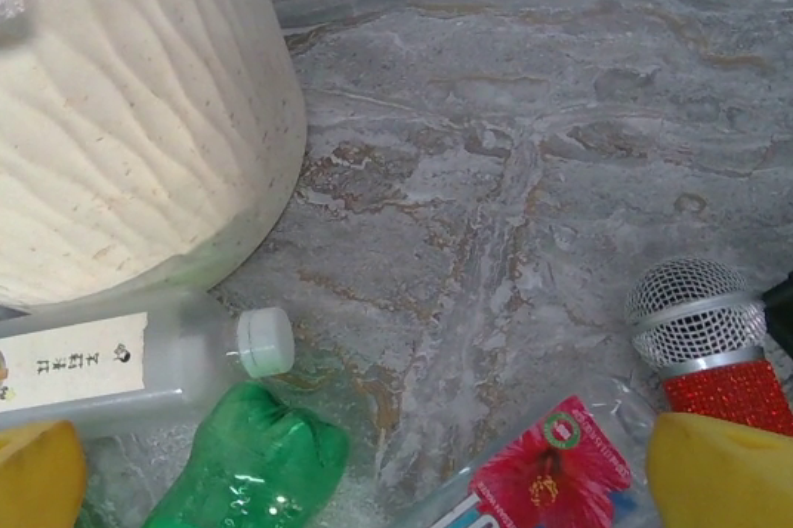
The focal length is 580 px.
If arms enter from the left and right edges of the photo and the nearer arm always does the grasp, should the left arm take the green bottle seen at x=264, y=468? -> yes
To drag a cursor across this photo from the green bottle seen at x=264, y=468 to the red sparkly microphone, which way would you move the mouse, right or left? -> right
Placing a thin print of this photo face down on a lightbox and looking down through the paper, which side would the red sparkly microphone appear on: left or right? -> left
